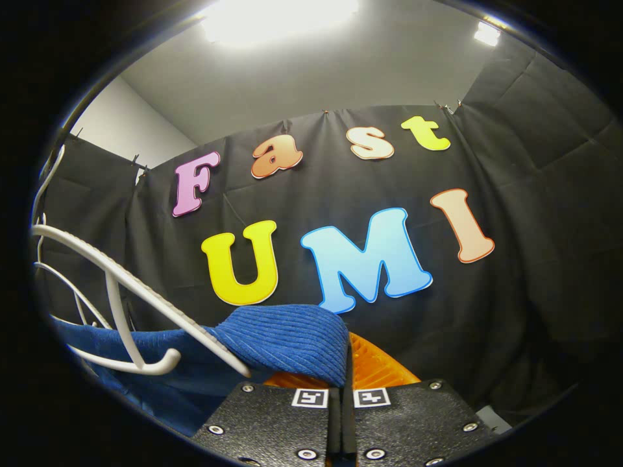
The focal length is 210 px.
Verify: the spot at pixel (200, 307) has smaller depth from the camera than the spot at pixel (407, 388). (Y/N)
N.
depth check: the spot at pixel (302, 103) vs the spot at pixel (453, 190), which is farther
The spot at pixel (302, 103).
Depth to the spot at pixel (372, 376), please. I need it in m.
0.084 m.
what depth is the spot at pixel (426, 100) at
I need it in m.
1.907 m.
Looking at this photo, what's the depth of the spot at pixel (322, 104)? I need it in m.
2.031 m.
